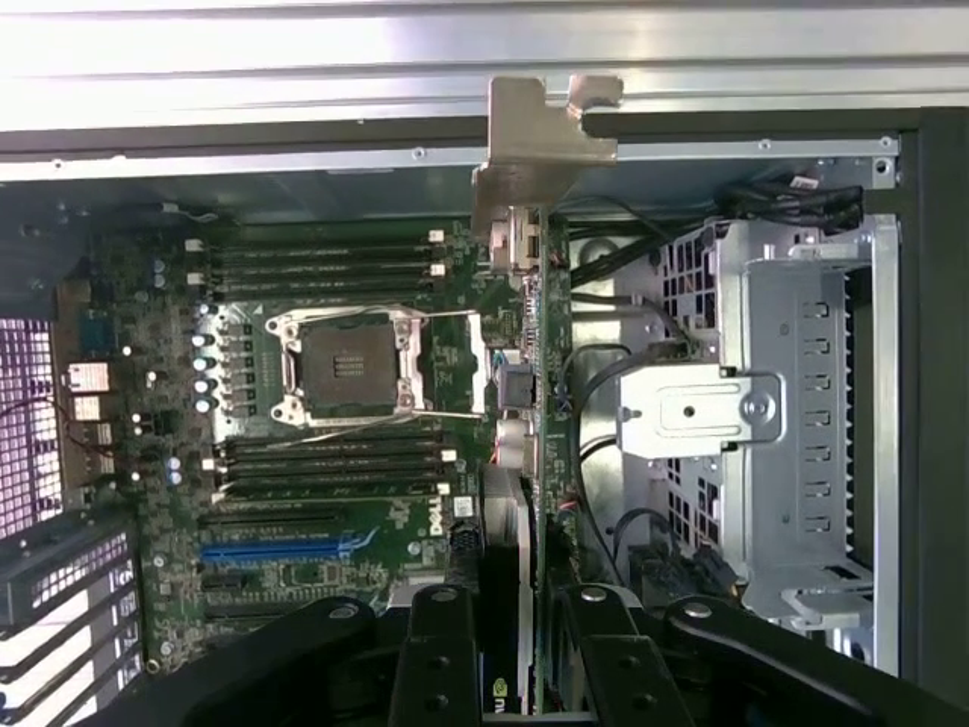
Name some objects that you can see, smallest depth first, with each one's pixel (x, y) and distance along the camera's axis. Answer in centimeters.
black cable: [653, 353]; 31.8 cm
black cable: [674, 327]; 36.7 cm
green motherboard: [311, 412]; 37.9 cm
black cable: [654, 515]; 38.4 cm
black cable: [577, 230]; 39.2 cm
black cable: [589, 449]; 39.3 cm

